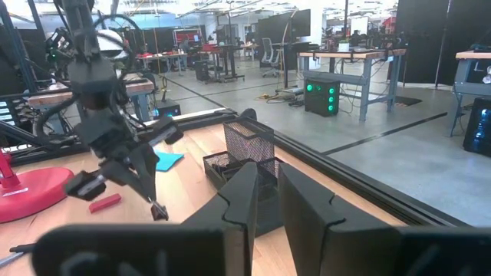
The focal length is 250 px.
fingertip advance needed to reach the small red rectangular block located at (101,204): 25.6 cm
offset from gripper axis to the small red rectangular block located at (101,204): 25.4 cm to the left; 19.9 cm down
